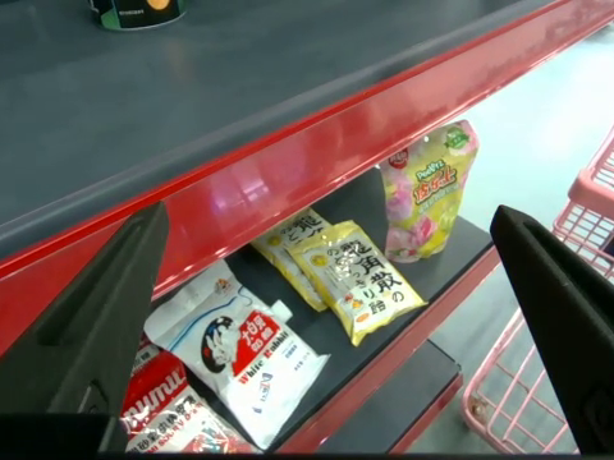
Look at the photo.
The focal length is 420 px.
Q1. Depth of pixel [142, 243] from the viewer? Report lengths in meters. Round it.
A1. 0.11 m.

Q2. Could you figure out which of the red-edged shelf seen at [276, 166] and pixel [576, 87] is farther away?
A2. Pixel [576, 87].

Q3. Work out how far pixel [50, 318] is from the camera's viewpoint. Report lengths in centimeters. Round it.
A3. 8 cm.

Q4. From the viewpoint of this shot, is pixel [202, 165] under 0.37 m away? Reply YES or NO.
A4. YES.

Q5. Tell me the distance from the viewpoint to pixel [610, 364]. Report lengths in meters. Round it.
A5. 0.08 m.

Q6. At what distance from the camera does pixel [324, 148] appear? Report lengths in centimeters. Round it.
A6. 22 cm.

